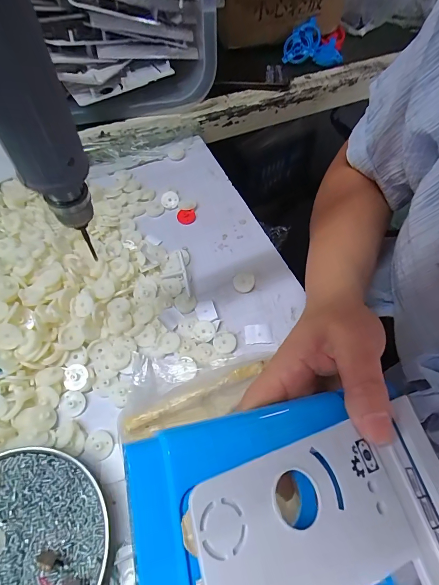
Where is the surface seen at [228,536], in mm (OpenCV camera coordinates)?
(3, 89, 119)

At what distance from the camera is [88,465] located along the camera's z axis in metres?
0.272

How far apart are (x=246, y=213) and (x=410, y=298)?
22.3 centimetres

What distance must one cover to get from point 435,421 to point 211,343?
0.649ft

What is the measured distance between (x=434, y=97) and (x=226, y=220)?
243 millimetres

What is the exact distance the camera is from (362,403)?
6.46 inches

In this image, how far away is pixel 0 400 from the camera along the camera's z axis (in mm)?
279

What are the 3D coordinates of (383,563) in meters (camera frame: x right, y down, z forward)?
(0.068, 0.113, 0.136)

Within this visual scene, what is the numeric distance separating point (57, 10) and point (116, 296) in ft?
1.223

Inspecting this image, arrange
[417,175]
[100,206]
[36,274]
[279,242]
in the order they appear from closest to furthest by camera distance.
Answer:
[417,175] → [36,274] → [100,206] → [279,242]

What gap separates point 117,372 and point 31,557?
5.71 inches

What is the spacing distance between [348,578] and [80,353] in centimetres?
27.2

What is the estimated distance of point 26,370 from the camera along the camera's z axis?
0.298 meters

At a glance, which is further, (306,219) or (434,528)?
(306,219)

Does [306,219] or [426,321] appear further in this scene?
[306,219]

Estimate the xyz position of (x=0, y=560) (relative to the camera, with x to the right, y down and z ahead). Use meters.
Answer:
(-0.160, 0.196, 0.238)

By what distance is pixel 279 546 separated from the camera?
0.123 m

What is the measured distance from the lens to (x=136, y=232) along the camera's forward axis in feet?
1.298

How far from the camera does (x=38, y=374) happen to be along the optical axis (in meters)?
0.299

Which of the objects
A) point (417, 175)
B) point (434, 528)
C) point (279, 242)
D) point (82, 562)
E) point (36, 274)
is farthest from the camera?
point (279, 242)

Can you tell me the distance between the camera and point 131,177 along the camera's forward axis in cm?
45.3

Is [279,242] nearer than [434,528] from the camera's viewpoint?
No

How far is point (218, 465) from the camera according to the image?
0.469 feet
